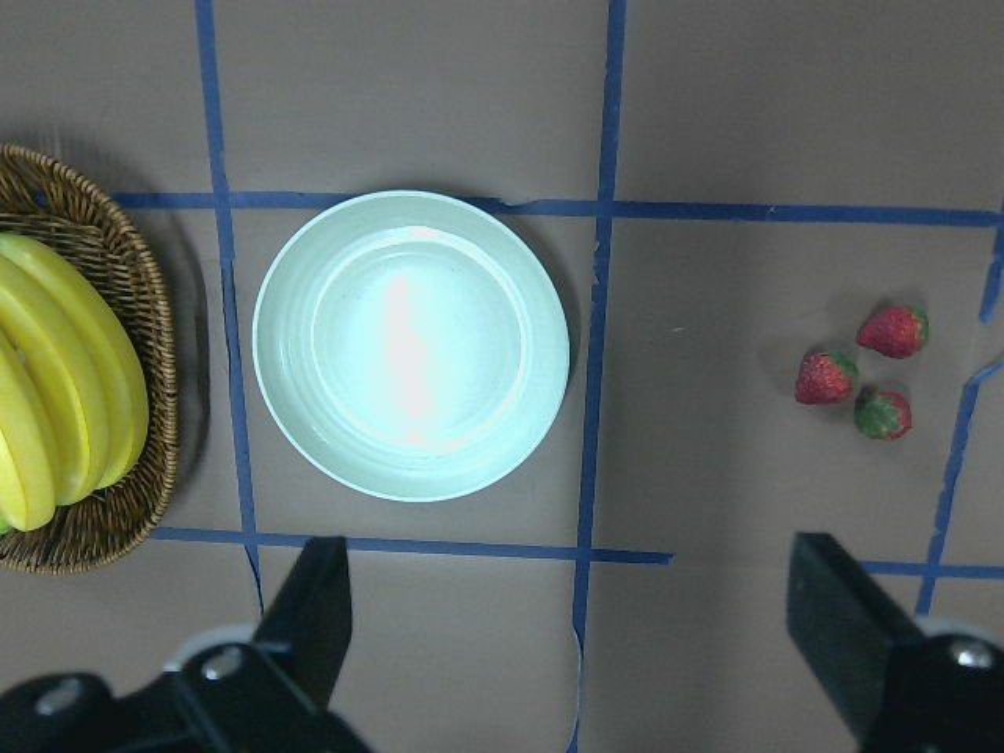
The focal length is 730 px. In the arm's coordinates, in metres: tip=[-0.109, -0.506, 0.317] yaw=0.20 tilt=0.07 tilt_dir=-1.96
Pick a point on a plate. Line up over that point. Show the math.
Plate: at (410, 338)
Going straight down, the gripper lands at: (563, 311)
Error right in the image ≈ -0.098 m
Error up in the image ≈ -0.020 m
Image right, in the arm's axes = (cos(yaw), sin(yaw)) = (cos(0.20), sin(0.20)) = (0.980, 0.199)
Image up, in the arm's axes = (-sin(yaw), cos(yaw)) = (-0.199, 0.980)
Move = error right · image right + error up · image up = -0.098 · (0.980, 0.199) + (-0.020) · (-0.199, 0.980) = (-0.092, -0.039) m
New position = tip + move = (-0.109, -0.506) + (-0.092, -0.039) = (-0.201, -0.545) m
Distance to move = √((-0.092)² + (-0.039)²) = 0.100 m
Lined up before the move (within 0.02 m)? 0.100 ≥ 0.02, so no
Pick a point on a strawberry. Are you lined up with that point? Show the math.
Strawberry: at (894, 333)
Going straight down, the gripper lands at: (563, 311)
Error right in the image ≈ 0.194 m
Error up in the image ≈ -0.014 m
Image right, in the arm's axes = (cos(yaw), sin(yaw)) = (cos(0.20), sin(0.20)) = (0.980, 0.199)
Image up, in the arm's axes = (-sin(yaw), cos(yaw)) = (-0.199, 0.980)
Move = error right · image right + error up · image up = 0.194 · (0.980, 0.199) + (-0.014) · (-0.199, 0.980) = (0.193, 0.025) m
New position = tip + move = (-0.109, -0.506) + (0.193, 0.025) = (0.084, -0.481) m
Distance to move = √(0.193² + 0.025²) = 0.195 m
Lined up (within 0.02 m)? 0.195 ≥ 0.02, so no
